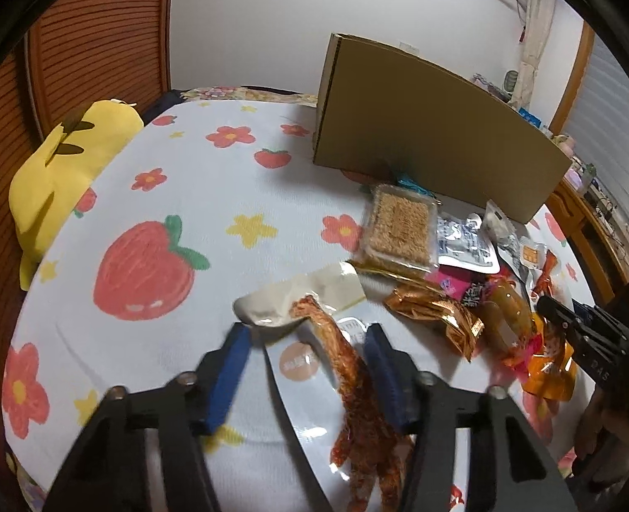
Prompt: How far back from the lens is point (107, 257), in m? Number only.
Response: 0.130

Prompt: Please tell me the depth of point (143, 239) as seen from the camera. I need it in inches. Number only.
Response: 5.7

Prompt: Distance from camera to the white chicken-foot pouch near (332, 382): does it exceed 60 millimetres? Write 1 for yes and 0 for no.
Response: 1

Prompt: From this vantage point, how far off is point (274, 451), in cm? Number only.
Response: 8.8

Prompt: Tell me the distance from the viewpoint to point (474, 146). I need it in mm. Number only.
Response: 190

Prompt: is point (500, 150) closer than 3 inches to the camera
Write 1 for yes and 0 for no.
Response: 0

